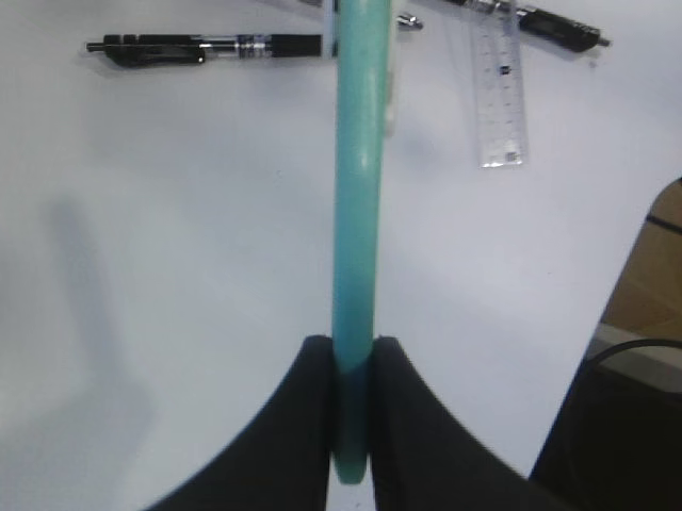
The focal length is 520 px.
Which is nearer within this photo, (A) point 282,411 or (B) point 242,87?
(A) point 282,411

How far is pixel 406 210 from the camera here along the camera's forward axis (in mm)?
287

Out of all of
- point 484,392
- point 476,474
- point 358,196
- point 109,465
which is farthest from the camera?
point 484,392

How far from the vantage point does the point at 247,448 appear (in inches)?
2.98

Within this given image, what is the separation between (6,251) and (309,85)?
6.79 inches

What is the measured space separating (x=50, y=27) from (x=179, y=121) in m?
0.082

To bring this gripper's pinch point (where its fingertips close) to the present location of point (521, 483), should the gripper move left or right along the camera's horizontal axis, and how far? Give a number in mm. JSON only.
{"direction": "right", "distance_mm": 21}

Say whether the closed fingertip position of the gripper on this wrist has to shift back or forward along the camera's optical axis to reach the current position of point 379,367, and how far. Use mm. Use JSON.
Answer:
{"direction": "back", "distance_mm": 18}

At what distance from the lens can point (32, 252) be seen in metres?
0.253

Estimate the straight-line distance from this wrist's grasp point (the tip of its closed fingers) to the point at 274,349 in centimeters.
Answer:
14.8

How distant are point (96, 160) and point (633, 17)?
33.3cm

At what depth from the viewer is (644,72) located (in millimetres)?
331

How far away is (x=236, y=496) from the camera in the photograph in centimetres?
6.3

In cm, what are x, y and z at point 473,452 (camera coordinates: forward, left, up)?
(7.5, -1.9, -3.0)

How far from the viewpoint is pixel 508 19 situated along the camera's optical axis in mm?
314

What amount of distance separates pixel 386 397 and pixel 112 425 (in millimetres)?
199

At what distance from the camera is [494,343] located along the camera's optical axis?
0.927 ft

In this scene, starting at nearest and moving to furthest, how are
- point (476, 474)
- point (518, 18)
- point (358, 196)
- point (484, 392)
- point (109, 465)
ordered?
1. point (476, 474)
2. point (358, 196)
3. point (109, 465)
4. point (484, 392)
5. point (518, 18)

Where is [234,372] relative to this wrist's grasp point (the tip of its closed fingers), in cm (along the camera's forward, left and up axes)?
(13.7, 5.4, -3.4)

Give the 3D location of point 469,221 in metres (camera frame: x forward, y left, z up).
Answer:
(0.292, -0.071, 0.009)

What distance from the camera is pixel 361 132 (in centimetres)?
8.9

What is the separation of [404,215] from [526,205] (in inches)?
2.86

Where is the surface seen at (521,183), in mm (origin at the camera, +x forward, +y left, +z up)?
(301, -103, 32)

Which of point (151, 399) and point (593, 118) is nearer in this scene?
point (151, 399)

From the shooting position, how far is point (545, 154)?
0.308 metres

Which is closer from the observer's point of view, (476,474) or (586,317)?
(476,474)

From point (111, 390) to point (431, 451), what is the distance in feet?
0.703
